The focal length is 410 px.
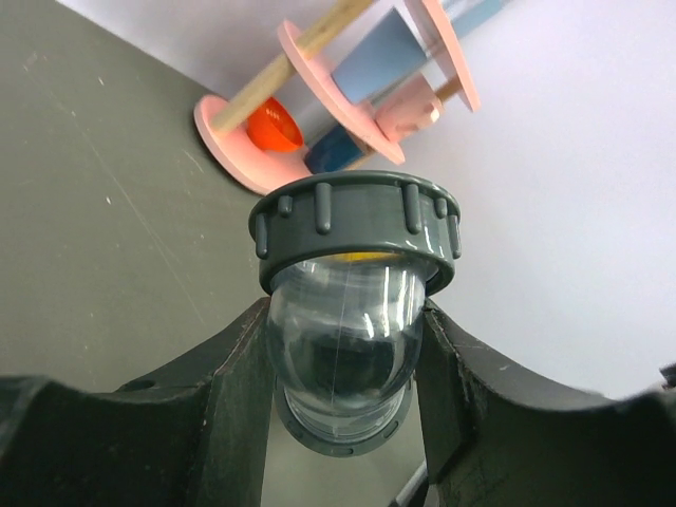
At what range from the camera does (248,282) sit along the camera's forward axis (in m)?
0.515

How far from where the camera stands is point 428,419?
0.122 meters

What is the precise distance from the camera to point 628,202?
0.729 m

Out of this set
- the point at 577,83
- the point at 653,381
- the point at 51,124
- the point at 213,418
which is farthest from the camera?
the point at 577,83

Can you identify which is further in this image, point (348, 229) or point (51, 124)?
point (51, 124)

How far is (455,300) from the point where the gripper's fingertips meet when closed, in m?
0.754

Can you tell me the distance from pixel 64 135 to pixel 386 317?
1.367 feet

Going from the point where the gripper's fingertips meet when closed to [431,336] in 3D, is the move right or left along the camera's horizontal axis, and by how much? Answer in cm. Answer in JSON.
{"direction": "right", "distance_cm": 2.4}

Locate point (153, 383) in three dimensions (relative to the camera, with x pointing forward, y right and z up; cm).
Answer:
(7.5, -3.5, -2.4)

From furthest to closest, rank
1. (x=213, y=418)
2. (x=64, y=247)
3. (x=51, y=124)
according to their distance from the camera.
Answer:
(x=51, y=124)
(x=64, y=247)
(x=213, y=418)

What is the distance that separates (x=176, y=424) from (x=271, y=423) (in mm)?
388

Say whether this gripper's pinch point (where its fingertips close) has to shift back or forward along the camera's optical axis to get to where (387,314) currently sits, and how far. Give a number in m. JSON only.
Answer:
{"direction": "back", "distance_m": 0.035}

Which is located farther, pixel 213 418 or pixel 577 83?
pixel 577 83

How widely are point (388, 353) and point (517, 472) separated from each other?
54mm

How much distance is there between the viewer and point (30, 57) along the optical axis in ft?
1.344

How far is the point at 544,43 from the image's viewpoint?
0.810 metres

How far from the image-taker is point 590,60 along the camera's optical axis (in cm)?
77.1

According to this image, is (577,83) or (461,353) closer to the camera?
(461,353)

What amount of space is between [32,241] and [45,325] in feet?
0.231

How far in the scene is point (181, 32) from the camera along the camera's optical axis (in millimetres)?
627

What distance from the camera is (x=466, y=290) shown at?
2.798ft

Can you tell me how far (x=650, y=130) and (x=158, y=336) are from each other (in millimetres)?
843

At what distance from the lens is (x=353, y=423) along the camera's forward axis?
12.8cm

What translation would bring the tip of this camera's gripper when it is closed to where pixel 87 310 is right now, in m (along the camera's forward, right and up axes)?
(0.170, -0.201, -0.024)

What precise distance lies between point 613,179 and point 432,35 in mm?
441

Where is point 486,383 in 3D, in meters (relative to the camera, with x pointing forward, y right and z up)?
(0.075, 0.026, -0.024)

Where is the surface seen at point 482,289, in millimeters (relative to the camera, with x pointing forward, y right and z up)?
(838, 282, -73)
